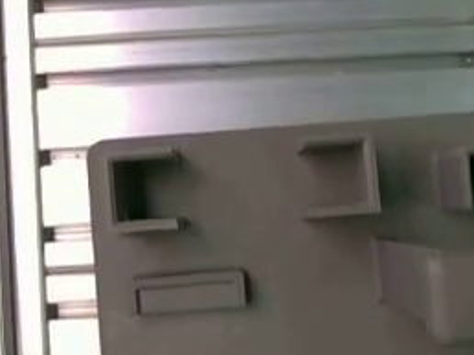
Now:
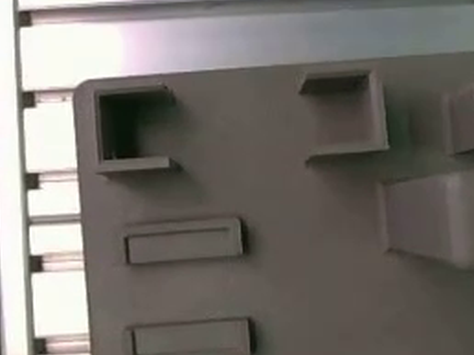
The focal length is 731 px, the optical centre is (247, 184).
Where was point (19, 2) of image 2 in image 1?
[36, 66]
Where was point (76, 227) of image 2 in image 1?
[90, 277]
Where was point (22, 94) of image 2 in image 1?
[39, 153]
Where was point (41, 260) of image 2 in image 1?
[57, 307]
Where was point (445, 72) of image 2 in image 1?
[435, 133]
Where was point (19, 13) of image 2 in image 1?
[36, 77]
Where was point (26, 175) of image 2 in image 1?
[43, 229]
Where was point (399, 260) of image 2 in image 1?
[392, 308]
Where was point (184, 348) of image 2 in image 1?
out of view
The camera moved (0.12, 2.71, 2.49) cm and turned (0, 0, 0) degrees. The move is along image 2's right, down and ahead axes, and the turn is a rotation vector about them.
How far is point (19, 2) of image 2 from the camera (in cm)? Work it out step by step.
In image 1: (36, 66)
Lens distortion: small
Corrected for the turn = (36, 66) rotated by (0, 0, 0) degrees = (36, 66)
Parallax in y = 66 - 2 = 64 px
Pixels from centre = 66 - 184 = -118 px
Depth = (focal length * move down - pixels from centre * move ahead) / parallax = (731 * 2.71 - (-118) * 2.49) / 64 = (1981.01 - (-293.82)) / 64 = 2274.83 / 64 = 35.5 cm
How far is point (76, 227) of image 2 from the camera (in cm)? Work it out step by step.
In image 1: (90, 277)
Lens distortion: small
Corrected for the turn = (90, 277) rotated by (0, 0, 0) degrees = (90, 277)
Parallax in y = 277 - 227 = 50 px
Pixels from centre = 277 - 184 = 93 px
Depth = (focal length * move down - pixels from centre * move ahead) / parallax = (731 * 2.71 - 93 * 2.49) / 50 = (1981.01 - 231.57) / 50 = 1749.44 / 50 = 35.0 cm
